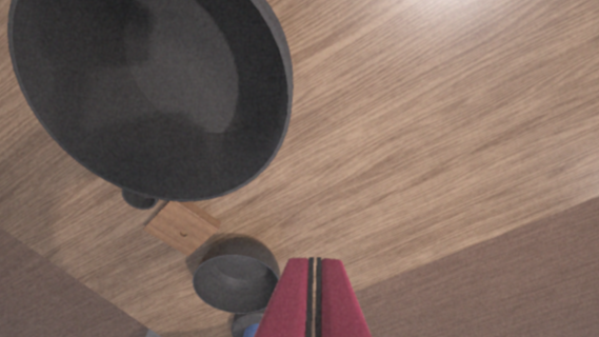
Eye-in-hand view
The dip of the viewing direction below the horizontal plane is 60°.
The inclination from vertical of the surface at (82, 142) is 0°.
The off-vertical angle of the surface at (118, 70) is 12°.
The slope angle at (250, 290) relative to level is 66°.
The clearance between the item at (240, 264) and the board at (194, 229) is 0.011 m.
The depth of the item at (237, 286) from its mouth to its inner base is 0.040 m.
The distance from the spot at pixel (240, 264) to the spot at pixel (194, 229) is 0.084 m.
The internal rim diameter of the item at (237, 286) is 0.100 m.
